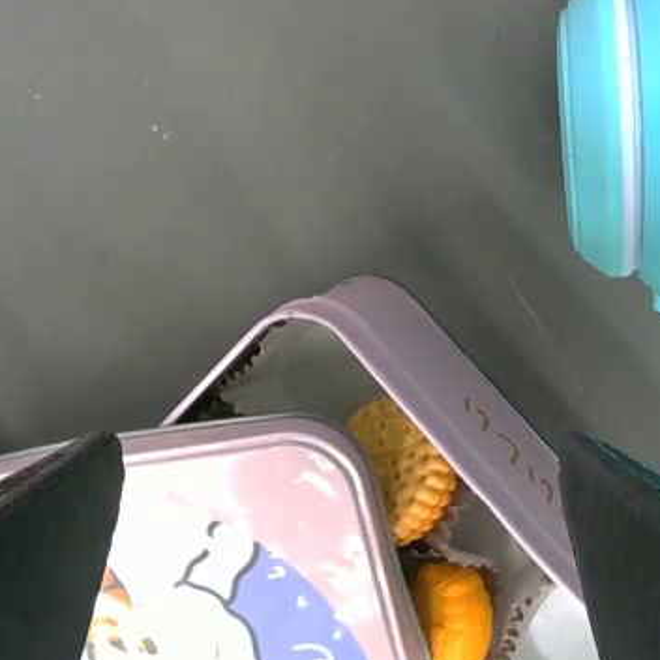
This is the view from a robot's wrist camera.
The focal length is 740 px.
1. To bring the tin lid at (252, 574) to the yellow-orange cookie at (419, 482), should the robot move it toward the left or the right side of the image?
Right.
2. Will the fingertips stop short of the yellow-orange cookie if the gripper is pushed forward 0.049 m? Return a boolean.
False
